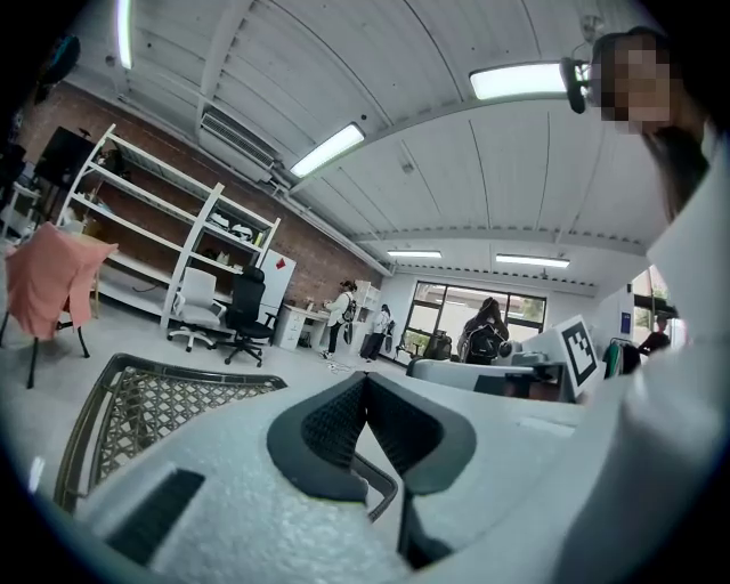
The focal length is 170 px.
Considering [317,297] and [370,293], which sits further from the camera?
[370,293]

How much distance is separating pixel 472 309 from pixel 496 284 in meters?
0.913

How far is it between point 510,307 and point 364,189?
4317mm

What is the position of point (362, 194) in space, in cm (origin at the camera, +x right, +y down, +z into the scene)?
(-5.2, -157.7, 267.3)

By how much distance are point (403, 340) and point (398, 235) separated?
3126 millimetres

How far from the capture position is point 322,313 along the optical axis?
387.9 centimetres

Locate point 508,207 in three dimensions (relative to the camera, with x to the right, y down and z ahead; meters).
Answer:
(1.900, -1.089, 1.781)

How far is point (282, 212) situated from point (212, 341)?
2531 mm

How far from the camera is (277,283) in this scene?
2552mm

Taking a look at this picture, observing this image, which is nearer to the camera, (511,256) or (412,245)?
(511,256)

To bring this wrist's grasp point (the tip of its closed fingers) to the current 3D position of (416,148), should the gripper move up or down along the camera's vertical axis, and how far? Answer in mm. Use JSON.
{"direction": "up", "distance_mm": 1603}

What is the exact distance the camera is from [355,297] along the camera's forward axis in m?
4.609

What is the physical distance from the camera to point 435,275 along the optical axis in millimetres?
4660

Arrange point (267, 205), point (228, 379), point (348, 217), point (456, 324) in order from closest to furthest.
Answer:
point (228, 379) → point (267, 205) → point (348, 217) → point (456, 324)

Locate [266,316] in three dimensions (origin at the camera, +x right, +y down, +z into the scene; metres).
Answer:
(-1.551, 0.438, 2.474)

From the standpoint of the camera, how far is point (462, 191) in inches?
74.69

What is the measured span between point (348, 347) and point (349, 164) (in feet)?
12.214

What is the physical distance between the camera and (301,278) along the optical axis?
11.630ft

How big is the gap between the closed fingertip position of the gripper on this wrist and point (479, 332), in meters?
1.508

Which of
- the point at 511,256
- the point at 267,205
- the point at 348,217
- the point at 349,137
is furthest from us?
the point at 348,217

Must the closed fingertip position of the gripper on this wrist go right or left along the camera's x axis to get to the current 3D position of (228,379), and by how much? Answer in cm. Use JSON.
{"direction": "left", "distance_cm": 48.4}

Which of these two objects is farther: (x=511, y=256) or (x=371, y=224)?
(x=371, y=224)

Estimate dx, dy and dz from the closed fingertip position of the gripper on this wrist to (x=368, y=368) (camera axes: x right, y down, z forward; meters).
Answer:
(0.069, 1.627, 3.294)

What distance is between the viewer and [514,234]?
208.5 centimetres

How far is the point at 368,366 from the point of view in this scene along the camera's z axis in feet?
11.598

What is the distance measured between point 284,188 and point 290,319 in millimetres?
2294

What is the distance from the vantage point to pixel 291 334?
114.16 inches
